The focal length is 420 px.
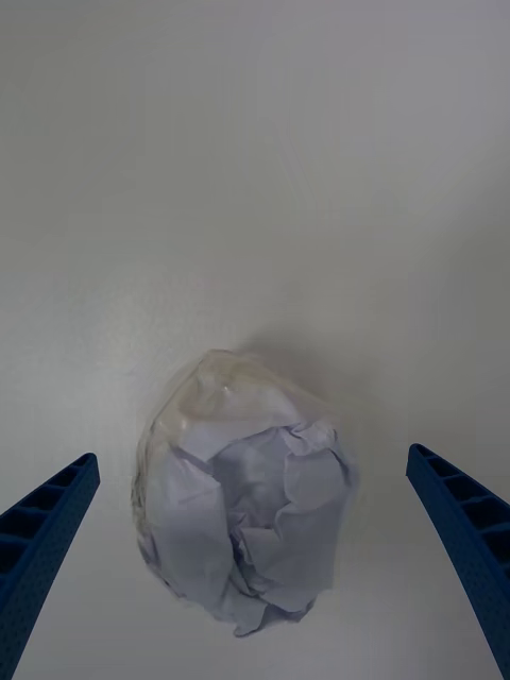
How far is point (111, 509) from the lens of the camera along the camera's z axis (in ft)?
0.582

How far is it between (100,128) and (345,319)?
130 millimetres

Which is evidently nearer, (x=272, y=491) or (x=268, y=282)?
(x=272, y=491)

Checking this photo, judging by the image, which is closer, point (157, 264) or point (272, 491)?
point (272, 491)

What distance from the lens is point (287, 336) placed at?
6.74 inches

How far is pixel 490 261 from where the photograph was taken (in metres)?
0.166

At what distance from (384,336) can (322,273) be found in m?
0.036

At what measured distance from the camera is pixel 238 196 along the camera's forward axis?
0.171 m

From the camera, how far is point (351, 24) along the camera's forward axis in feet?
0.549

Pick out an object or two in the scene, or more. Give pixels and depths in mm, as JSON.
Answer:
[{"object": "trash", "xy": [243, 499], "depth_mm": 103}]

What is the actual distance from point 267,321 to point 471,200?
0.095 meters

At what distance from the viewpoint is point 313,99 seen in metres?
0.169

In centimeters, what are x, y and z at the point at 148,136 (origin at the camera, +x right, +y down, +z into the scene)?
(-4.3, -8.6, 17.3)

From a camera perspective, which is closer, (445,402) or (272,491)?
(272,491)

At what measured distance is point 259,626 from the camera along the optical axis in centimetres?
10.8

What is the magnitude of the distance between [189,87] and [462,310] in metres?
0.145

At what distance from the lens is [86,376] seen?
0.580ft

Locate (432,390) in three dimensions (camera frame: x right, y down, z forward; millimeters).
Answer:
(74, 19, 168)
